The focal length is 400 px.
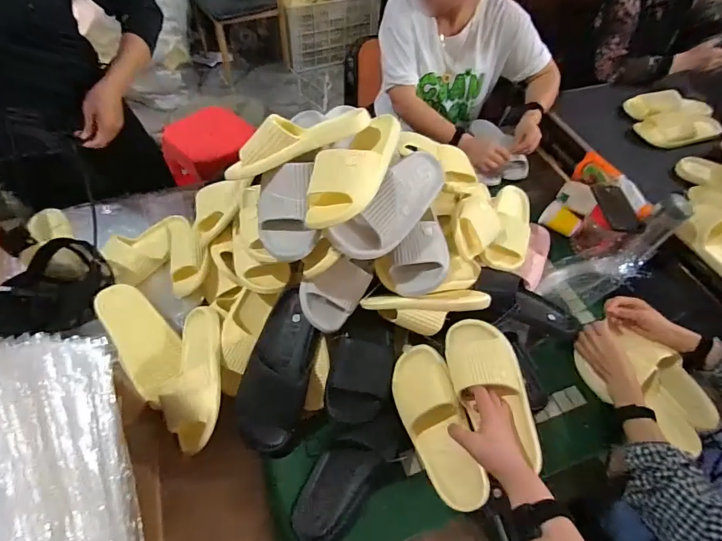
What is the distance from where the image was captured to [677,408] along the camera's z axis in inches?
32.30

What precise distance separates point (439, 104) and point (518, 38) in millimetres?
296

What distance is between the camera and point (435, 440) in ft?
2.12

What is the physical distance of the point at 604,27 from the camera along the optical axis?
5.061 ft

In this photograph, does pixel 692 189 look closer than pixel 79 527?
No

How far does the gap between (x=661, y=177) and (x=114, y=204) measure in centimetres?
154.7

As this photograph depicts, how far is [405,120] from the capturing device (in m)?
1.28

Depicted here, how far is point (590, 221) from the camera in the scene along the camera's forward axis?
1.04 meters

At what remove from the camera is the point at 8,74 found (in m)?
0.83

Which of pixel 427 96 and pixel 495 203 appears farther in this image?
pixel 427 96

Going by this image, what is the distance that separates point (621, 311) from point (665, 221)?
233 mm

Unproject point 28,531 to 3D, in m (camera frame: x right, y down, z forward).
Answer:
(-0.287, 0.225, 0.345)

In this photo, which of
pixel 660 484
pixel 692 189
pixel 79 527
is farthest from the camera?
pixel 692 189

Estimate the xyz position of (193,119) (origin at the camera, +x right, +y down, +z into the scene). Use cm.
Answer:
(-66.8, -60.0, 159.0)

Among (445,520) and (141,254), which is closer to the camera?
(445,520)

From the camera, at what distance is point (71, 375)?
1.495 feet

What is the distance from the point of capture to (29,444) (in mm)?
391

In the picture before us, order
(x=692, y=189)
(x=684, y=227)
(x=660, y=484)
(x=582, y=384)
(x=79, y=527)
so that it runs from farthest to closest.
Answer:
(x=692, y=189) → (x=684, y=227) → (x=582, y=384) → (x=660, y=484) → (x=79, y=527)

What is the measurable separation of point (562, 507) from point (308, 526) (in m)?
0.73

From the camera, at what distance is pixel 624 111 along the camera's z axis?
1.35 m

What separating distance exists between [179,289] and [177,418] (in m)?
0.29

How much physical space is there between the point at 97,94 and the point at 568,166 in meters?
1.26

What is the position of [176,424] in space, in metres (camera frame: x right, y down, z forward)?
(-0.326, 0.273, 0.707)
